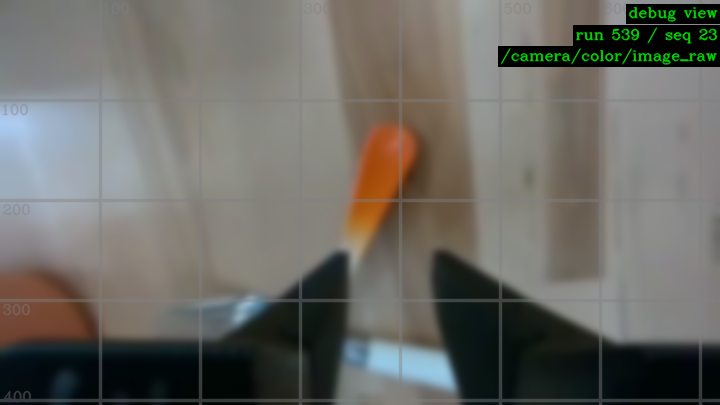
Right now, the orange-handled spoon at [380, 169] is 3 cm from the gripper tips.
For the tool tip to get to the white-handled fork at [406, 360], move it 1 cm right, 4 cm down and 1 cm forward.
